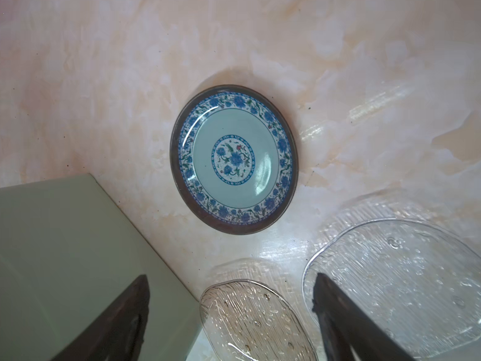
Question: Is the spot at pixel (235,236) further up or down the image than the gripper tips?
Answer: up

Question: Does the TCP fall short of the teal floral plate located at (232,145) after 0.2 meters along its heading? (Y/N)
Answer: N

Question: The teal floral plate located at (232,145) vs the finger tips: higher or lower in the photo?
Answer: higher

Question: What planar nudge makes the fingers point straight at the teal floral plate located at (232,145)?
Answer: right 0.003 meters, up 0.006 meters

